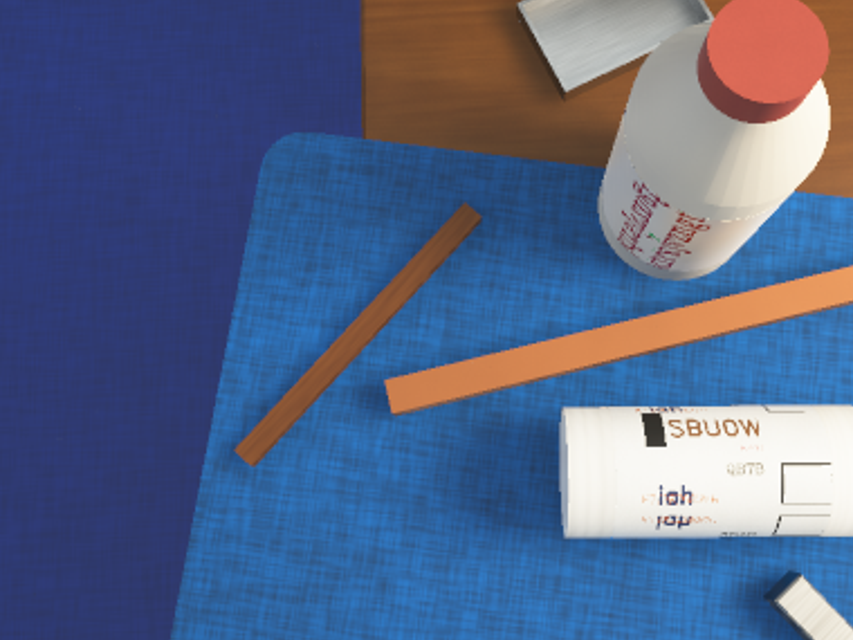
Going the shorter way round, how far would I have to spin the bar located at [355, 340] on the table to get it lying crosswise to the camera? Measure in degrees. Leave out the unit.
48
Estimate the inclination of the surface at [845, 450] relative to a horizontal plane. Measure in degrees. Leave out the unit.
15
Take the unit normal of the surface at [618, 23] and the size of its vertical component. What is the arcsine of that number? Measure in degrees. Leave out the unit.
90
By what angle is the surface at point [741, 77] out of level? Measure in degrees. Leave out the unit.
1
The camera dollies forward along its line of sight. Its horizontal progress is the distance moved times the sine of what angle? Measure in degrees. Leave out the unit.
12
